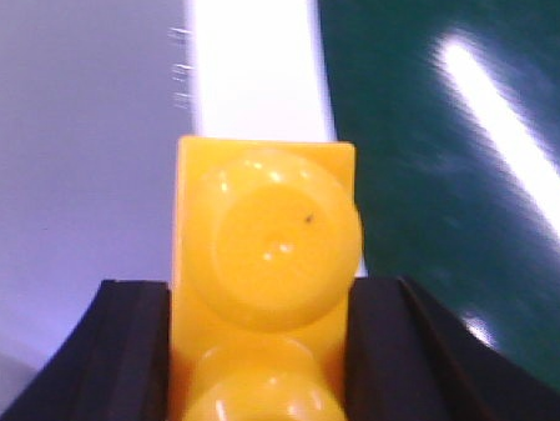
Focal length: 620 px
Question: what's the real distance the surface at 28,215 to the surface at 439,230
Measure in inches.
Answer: I'd say 29.6 inches.

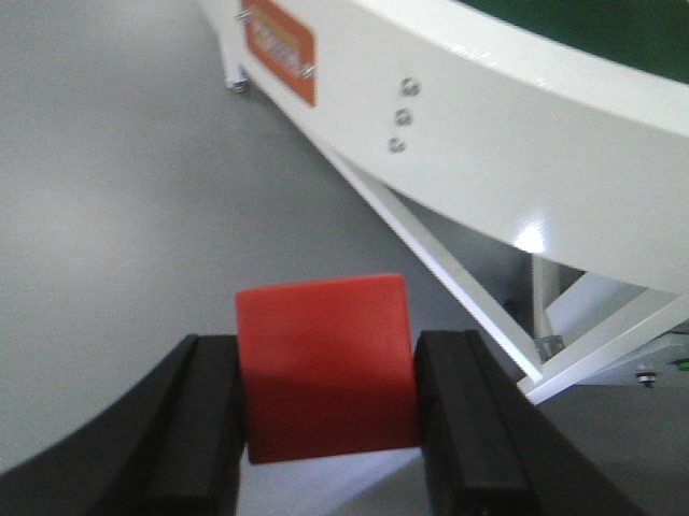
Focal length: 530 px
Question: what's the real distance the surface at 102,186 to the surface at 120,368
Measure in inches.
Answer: I'd say 18.2 inches.

